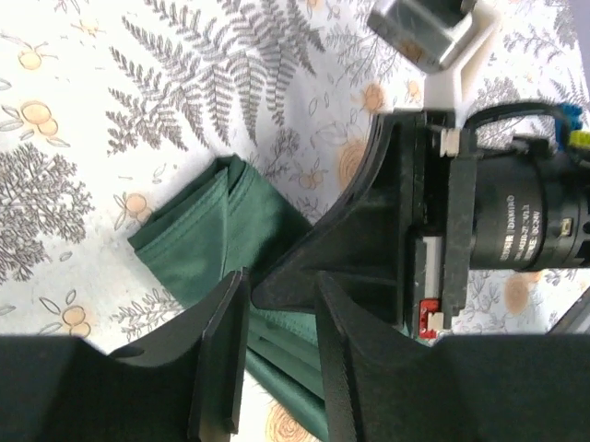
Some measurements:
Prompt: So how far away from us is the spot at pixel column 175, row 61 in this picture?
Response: Looks like 8.4 inches.

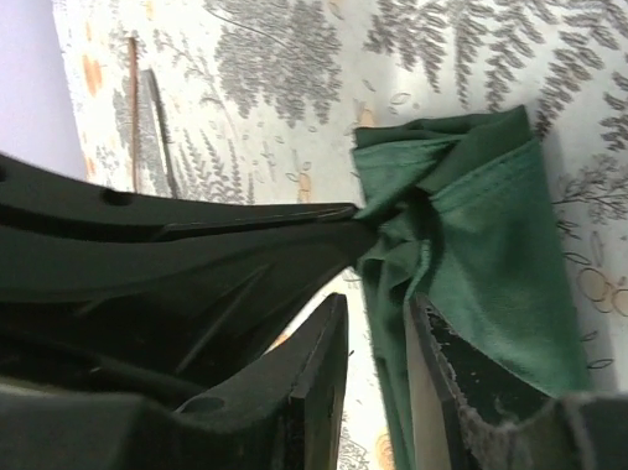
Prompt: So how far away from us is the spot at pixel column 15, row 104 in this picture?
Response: Looks like 27.5 inches.

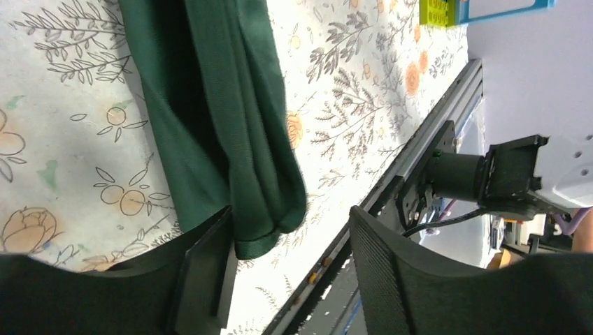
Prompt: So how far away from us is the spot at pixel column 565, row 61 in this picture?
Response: Looks like 20.3 inches.

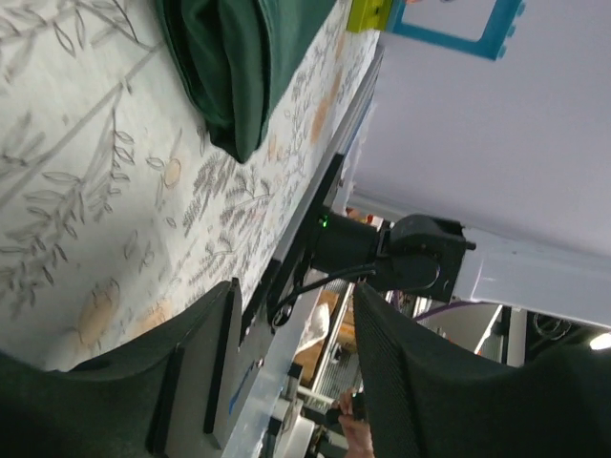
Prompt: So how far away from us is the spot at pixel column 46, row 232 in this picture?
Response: Looks like 3.3 inches.

